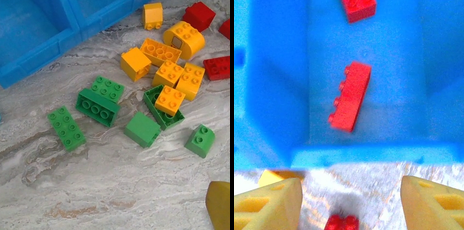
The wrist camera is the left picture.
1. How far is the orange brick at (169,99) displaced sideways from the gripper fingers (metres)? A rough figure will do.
0.10 metres right or so.
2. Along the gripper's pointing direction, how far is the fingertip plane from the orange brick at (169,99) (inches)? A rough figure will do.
Approx. 8 inches.
